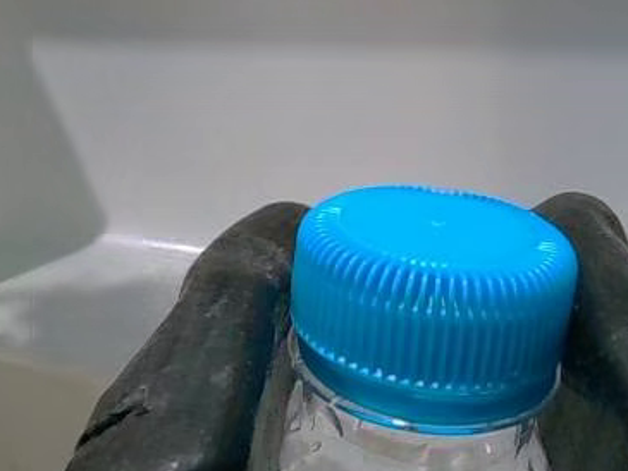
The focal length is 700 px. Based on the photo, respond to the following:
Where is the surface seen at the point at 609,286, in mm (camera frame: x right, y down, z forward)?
(30, 5, 69)

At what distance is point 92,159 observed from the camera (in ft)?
1.01

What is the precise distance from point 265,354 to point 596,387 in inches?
1.25

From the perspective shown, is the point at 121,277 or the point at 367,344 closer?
the point at 367,344

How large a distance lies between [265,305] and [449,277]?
0.02 meters

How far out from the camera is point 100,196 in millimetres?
319

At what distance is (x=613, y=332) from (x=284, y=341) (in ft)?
0.11

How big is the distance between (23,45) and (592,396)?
278 mm

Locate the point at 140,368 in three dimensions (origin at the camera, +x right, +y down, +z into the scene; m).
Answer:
(-0.016, 0.012, 0.065)

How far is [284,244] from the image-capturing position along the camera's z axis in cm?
8.2

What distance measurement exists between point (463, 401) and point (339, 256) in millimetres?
18

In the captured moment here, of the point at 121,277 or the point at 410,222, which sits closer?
the point at 410,222

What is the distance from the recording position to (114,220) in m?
0.32

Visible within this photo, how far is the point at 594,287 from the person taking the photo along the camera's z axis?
70 millimetres

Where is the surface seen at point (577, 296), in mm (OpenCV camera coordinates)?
(27, 6, 72)

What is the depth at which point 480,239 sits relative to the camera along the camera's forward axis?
7.1 centimetres

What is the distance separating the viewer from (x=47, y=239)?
0.34 m

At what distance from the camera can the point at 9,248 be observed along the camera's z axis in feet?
1.12

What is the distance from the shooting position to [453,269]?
0.07m

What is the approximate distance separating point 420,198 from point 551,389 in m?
0.03
